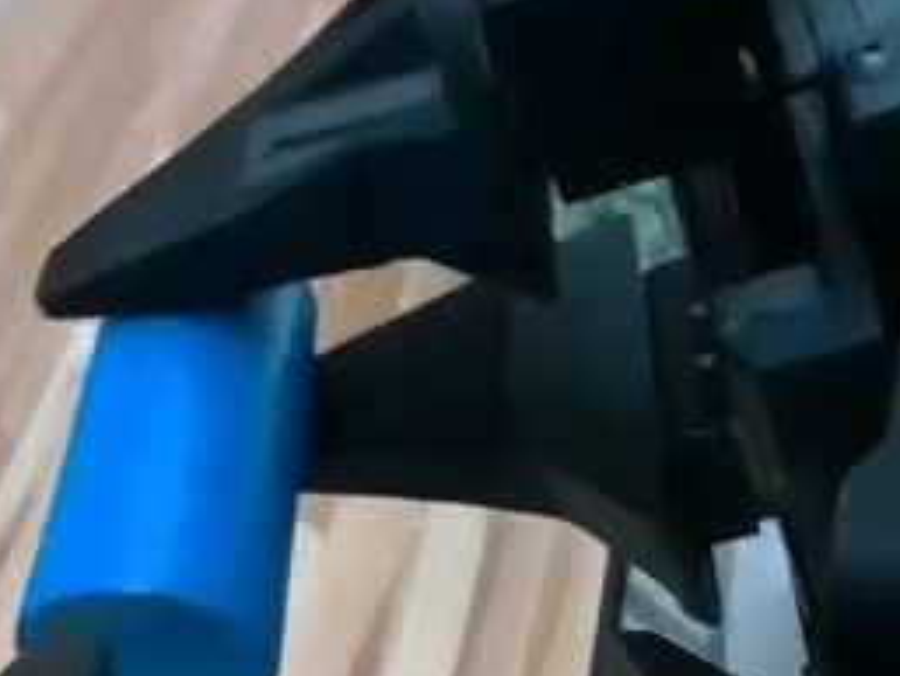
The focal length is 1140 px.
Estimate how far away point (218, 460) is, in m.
0.133
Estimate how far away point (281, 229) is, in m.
0.130
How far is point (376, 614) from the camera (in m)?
0.479
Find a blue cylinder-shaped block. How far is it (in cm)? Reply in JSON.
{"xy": [162, 555], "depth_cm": 12.4}
